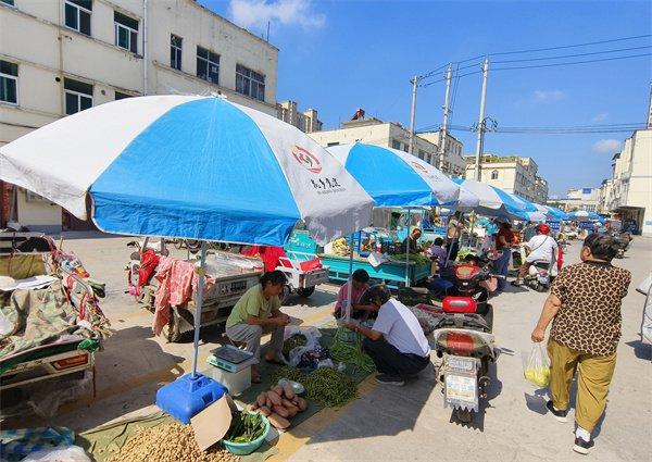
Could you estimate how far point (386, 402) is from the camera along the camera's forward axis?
4.17 meters

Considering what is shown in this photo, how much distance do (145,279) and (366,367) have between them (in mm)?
3926

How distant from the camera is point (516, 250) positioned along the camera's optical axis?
1427 centimetres

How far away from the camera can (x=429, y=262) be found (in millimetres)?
9680

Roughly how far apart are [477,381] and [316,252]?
6.37 metres

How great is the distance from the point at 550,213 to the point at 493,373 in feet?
63.2

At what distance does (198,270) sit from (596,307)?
143 inches

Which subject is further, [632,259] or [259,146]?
[632,259]

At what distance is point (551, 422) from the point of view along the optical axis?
13.0ft

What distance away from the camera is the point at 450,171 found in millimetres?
47594

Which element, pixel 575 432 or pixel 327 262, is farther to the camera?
pixel 327 262

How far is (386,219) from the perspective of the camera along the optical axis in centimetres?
1557

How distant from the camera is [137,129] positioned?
2756 mm

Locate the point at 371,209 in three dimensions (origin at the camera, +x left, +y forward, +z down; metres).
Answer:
(-0.44, 3.70, -0.21)

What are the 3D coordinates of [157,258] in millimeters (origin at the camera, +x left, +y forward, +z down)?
(2795, 6211, 449)

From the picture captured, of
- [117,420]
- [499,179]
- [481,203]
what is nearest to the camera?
[117,420]

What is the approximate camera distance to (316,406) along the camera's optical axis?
3998 mm

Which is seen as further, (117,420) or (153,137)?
(117,420)

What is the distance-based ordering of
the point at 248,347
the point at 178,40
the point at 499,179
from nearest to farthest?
1. the point at 248,347
2. the point at 178,40
3. the point at 499,179

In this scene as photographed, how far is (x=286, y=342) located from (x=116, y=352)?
226cm

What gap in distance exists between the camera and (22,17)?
13867 millimetres

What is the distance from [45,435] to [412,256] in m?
7.70

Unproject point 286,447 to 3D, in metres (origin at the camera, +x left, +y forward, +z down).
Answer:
(0.35, 3.32, 1.91)
